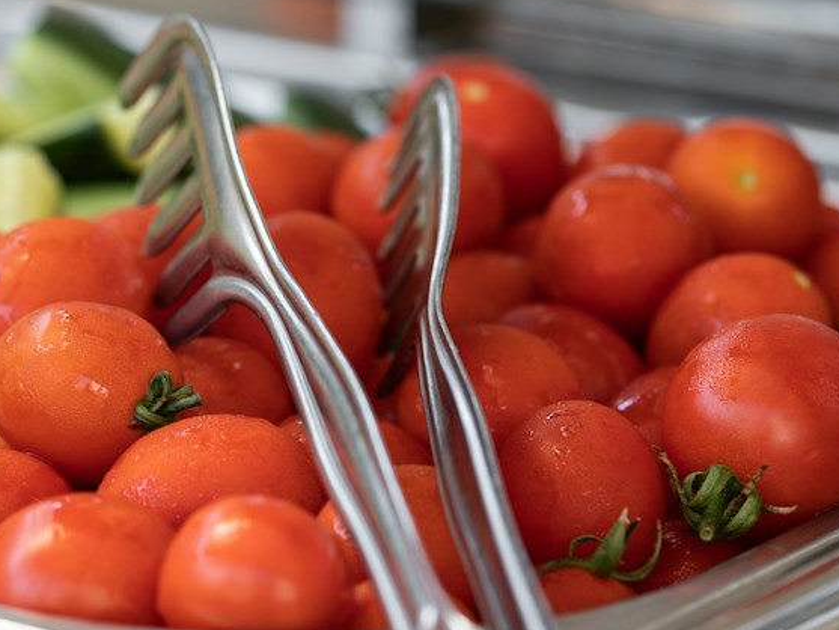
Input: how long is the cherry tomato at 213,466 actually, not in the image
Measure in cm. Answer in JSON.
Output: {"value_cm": 3.4}
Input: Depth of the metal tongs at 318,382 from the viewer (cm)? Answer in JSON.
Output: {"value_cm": 70.1}
